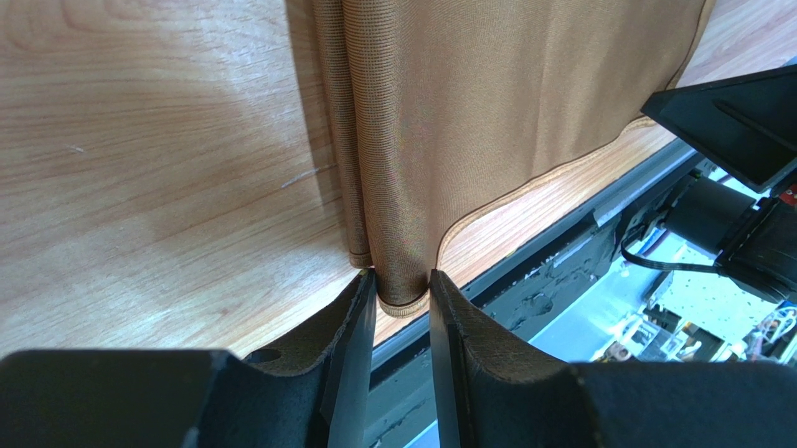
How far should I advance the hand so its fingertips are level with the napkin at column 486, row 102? roughly 54 millimetres
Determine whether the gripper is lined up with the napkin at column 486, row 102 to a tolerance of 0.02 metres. no
